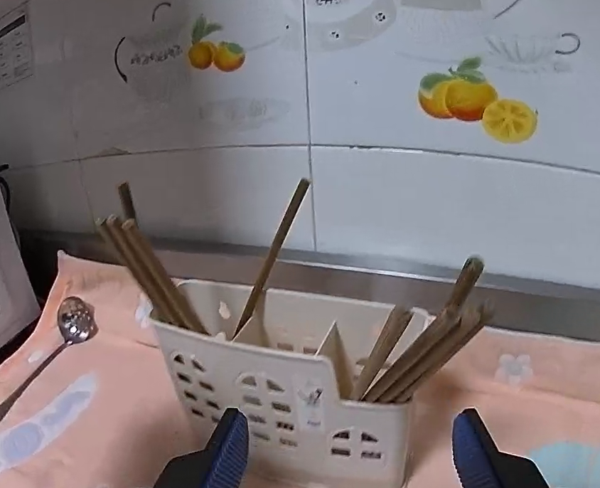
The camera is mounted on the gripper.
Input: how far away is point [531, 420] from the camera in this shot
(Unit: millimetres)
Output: 340 mm.
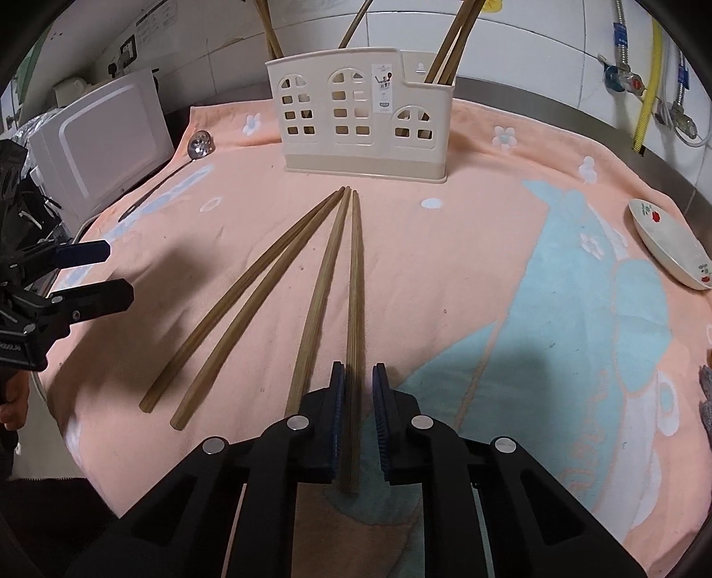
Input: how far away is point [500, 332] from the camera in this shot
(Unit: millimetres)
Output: 141 mm.
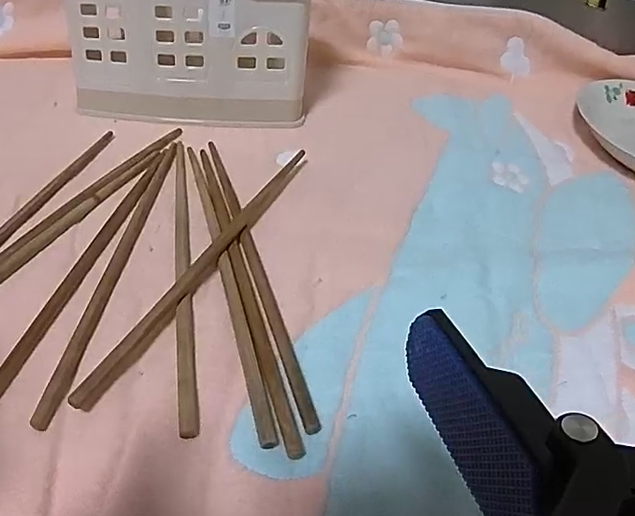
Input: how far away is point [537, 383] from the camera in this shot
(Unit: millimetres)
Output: 260 mm.
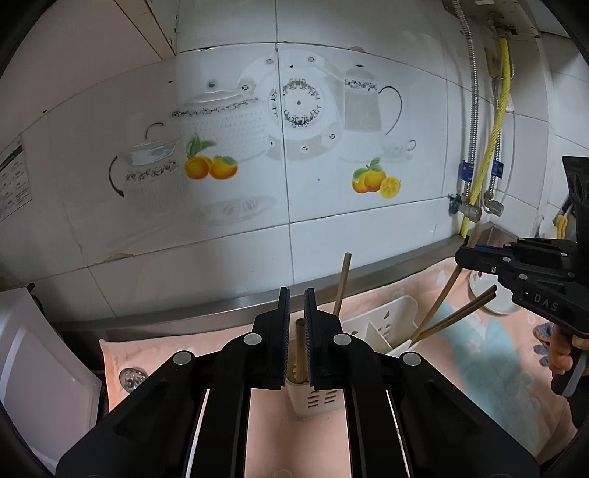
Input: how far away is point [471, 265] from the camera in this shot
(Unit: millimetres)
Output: 144 mm.
